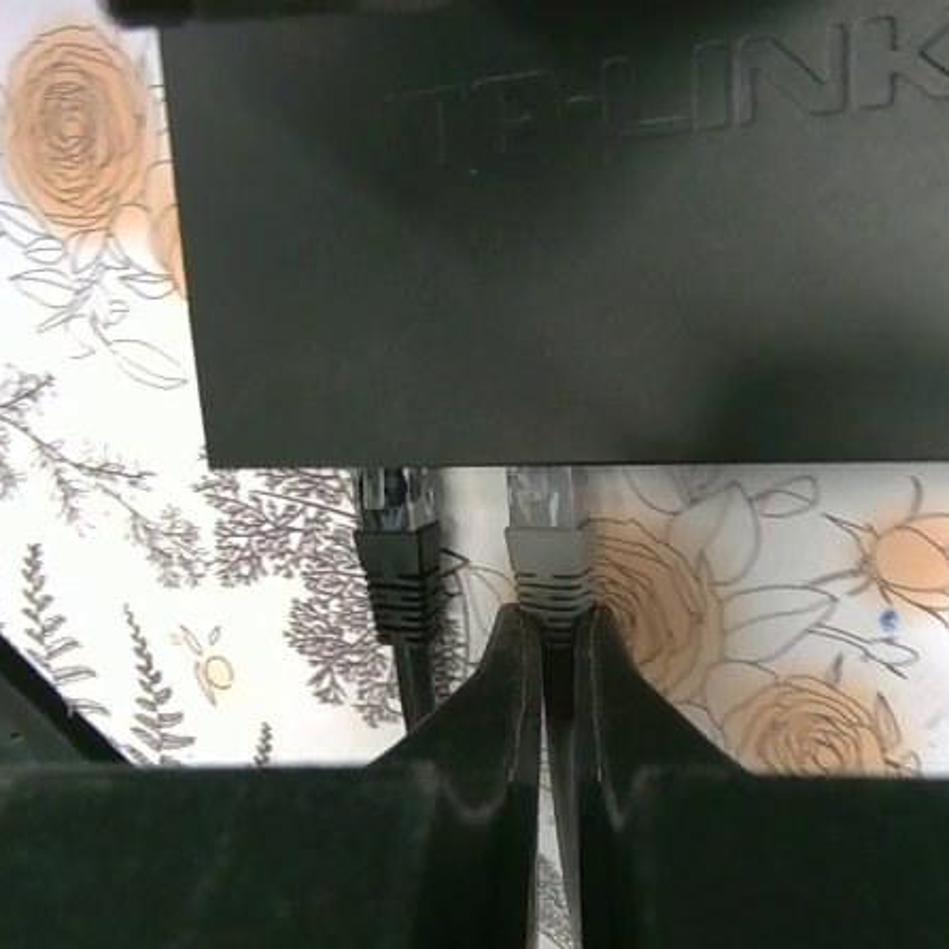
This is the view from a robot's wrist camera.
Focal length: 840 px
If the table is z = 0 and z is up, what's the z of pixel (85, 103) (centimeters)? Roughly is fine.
0 cm.

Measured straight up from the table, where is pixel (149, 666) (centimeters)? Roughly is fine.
0 cm.

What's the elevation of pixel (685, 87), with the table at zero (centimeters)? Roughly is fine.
3 cm.

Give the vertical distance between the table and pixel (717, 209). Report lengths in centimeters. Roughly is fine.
3 cm.

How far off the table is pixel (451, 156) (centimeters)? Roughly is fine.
3 cm.

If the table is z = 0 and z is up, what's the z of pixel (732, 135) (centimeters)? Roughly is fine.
3 cm.

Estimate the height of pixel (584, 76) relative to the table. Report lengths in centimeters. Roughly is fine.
3 cm.

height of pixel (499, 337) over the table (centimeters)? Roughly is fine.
3 cm.

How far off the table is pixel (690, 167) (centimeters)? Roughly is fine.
3 cm.

